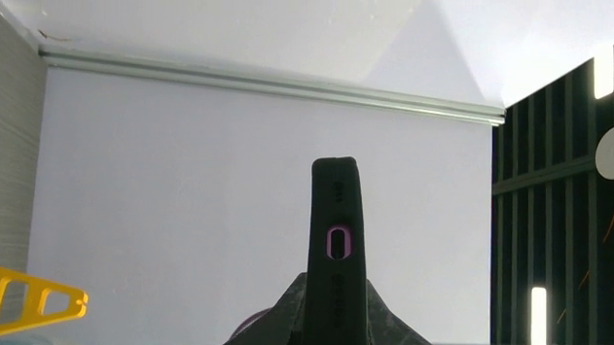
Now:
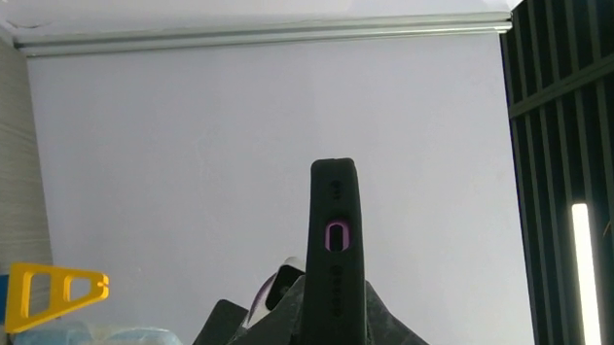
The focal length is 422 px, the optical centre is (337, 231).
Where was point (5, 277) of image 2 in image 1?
out of view
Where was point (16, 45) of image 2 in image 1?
[40, 52]
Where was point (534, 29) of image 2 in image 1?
[516, 122]
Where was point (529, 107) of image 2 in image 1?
[504, 190]
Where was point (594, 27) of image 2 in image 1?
[568, 130]
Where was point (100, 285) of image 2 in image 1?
[79, 303]
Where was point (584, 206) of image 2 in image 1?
[543, 290]
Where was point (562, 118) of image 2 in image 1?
[533, 205]
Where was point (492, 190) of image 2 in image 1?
[469, 267]
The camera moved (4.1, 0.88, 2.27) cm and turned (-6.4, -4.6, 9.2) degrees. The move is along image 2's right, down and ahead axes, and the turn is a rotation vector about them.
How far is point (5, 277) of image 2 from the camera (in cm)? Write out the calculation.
Same point in image 1: out of view, so can't triangulate
Estimated depth ≈ 57.8 cm
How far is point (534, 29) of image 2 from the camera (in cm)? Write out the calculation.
Same point in image 1: (516, 122)
Lens distortion: small
With the camera's turn undone = (516, 122) rotated by (6.4, 4.6, -9.2) degrees = (540, 32)
Parallax in x = 540 - 534 = 6 px, too small to triangulate
Estimated depth ≈ 250.5 cm
